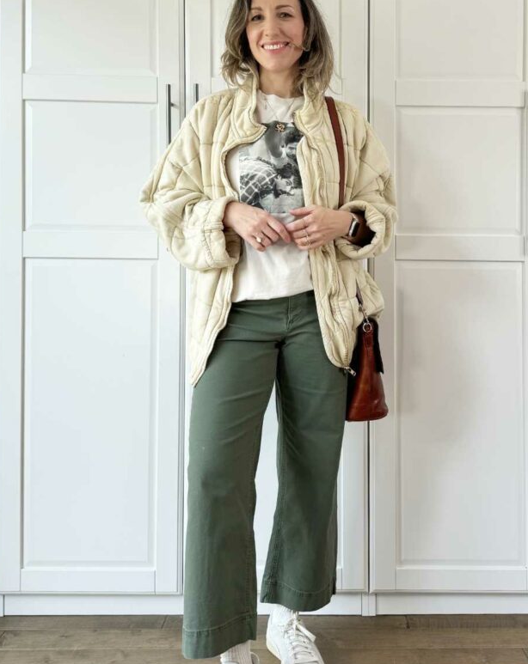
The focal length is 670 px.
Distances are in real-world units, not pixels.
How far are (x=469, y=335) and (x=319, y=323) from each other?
2.07 feet

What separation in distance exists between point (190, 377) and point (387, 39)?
1117 mm

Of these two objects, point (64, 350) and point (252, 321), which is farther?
point (64, 350)

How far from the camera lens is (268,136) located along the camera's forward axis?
1.50 meters

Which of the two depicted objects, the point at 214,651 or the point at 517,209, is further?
the point at 517,209

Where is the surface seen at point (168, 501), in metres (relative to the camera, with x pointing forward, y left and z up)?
(1.89, 0.27, -0.48)

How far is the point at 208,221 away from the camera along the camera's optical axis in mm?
1428

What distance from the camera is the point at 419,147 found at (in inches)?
74.7

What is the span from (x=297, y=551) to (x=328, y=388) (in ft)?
1.30

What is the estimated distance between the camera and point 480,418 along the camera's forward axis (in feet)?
6.19

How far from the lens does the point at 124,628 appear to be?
5.97ft

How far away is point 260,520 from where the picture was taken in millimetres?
1870

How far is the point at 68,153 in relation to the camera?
1912 mm

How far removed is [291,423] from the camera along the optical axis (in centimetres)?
155

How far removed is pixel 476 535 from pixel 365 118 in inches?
47.7

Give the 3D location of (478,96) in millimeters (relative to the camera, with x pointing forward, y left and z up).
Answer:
(1891, -601, 659)

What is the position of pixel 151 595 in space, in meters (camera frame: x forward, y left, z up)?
(1.90, 0.32, -0.75)

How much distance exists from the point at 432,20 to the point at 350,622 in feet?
5.58

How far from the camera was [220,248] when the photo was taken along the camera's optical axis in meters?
1.42

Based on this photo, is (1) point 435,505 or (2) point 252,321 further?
(1) point 435,505

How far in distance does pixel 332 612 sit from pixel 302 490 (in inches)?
22.6
